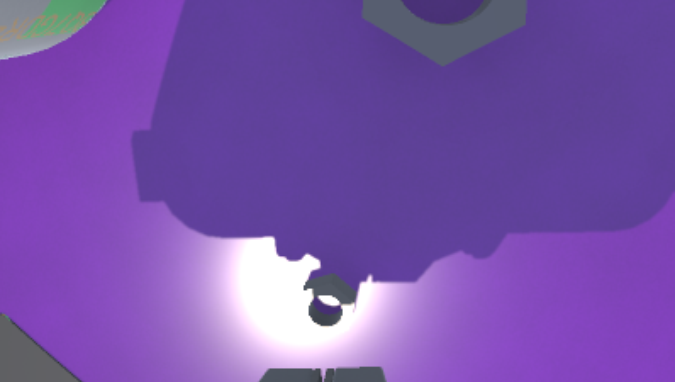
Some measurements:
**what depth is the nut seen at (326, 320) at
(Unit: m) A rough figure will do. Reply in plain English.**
The nut seen at (326, 320) lies at roughly 0.16 m from the camera.

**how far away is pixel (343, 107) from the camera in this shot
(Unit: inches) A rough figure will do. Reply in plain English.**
Pixel (343, 107) has a depth from the camera of 6 in.

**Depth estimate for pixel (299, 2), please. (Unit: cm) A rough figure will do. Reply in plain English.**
The distance from the camera to pixel (299, 2) is 15 cm.

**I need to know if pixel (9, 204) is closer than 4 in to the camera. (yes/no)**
No

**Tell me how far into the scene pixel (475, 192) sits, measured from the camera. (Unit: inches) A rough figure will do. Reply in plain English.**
Looking through the camera, pixel (475, 192) is about 6 in away.

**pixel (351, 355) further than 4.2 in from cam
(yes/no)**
Yes

